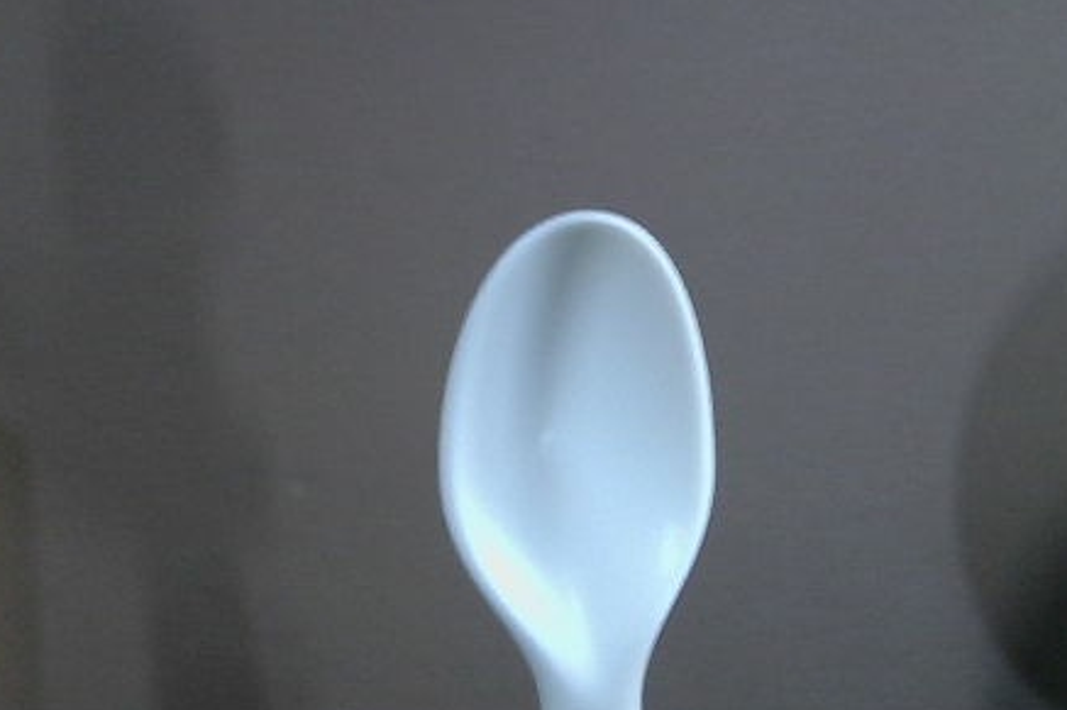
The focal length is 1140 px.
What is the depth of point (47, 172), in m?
0.230
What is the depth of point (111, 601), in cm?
23.9
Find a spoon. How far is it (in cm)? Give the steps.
Position in the image: (575, 403)
Opposite edges: (455, 544), (699, 544)
Size in the image = 699 - 455 = 244 px
Real size ~ 3.2 cm
Depth = focal length * real size / size in the image = 1140 * 3.2 / 244 = 15.0 cm
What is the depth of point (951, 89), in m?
0.264
